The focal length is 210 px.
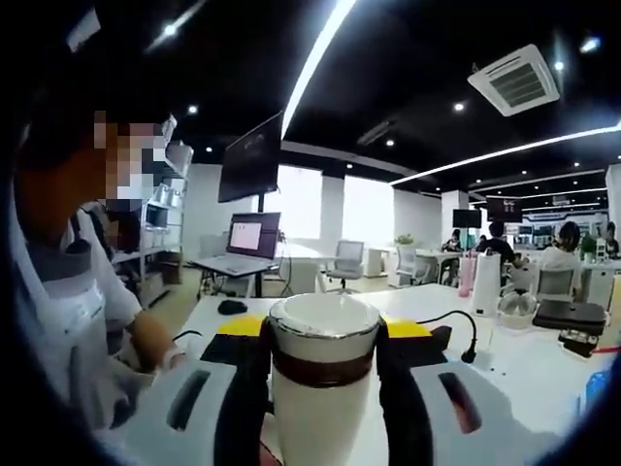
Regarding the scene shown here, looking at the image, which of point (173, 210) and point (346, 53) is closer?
point (346, 53)

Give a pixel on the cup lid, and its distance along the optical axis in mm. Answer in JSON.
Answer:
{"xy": [322, 339], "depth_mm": 80}

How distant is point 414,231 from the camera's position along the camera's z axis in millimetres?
5103

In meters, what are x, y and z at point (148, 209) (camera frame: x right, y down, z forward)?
(-2.281, -0.239, 2.009)

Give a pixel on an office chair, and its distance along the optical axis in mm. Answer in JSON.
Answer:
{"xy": [346, 262], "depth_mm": 3098}

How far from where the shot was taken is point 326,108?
2.83 metres

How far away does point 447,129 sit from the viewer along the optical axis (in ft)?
8.79

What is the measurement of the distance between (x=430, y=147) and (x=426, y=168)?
105.0 cm

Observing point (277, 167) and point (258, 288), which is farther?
point (258, 288)

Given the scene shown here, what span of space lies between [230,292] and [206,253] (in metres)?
0.58

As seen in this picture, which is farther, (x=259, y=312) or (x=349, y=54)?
(x=349, y=54)

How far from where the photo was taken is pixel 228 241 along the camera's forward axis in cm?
102.5

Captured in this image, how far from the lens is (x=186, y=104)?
2.36 metres

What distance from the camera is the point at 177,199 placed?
2.49 metres

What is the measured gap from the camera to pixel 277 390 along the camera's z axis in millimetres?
89

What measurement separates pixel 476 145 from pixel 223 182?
161.31 inches

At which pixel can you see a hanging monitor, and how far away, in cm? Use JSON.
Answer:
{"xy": [249, 154], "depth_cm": 90.3}

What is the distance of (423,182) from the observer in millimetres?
4991

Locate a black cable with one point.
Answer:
(470, 355)

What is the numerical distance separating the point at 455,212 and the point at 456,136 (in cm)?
137.7

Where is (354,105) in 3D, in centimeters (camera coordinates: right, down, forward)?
(51.3, -183.2, 266.6)

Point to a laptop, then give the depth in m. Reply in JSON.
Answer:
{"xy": [247, 244], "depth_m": 0.949}
